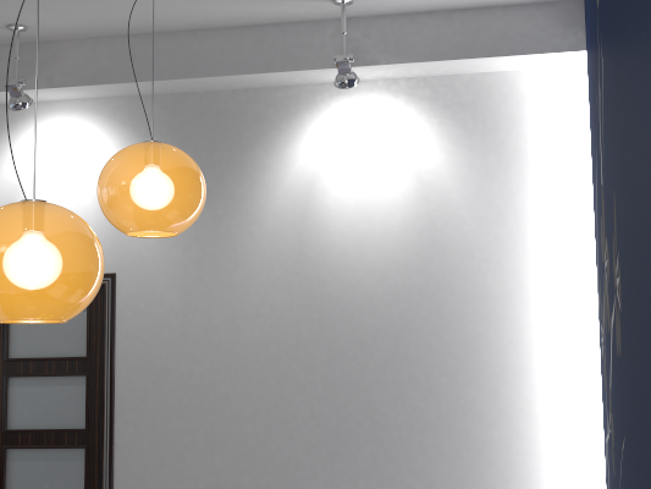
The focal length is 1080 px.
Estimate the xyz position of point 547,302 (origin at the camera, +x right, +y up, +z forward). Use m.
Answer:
(1.30, -0.34, 6.29)

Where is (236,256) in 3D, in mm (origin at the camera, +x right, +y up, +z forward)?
(-551, -72, 6739)

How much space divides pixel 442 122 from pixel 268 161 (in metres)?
1.11

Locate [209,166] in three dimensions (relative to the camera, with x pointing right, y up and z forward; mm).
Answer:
(-729, 489, 6850)

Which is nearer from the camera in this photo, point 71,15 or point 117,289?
point 71,15

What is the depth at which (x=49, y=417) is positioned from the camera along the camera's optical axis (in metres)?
6.92

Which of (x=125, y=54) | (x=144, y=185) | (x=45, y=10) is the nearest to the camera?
(x=144, y=185)

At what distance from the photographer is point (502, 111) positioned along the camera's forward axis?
6.49 metres

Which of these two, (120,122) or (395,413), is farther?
(120,122)

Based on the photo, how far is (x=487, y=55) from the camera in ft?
20.5

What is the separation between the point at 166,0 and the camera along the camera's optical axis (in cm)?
613

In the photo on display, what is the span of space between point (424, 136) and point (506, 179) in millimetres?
565

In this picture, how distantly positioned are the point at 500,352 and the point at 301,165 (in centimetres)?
167

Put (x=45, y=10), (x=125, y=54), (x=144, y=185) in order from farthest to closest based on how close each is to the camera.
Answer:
(x=125, y=54)
(x=45, y=10)
(x=144, y=185)

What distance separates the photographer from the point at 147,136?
22.8ft

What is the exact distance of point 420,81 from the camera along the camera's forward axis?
6618 mm

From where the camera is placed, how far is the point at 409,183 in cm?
656

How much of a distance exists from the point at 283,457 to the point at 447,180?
1937mm

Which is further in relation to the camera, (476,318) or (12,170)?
(12,170)

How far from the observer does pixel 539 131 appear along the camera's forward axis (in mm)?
6422

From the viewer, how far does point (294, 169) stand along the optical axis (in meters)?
6.72

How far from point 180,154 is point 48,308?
39.6 inches

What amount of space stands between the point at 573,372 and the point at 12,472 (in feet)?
11.7
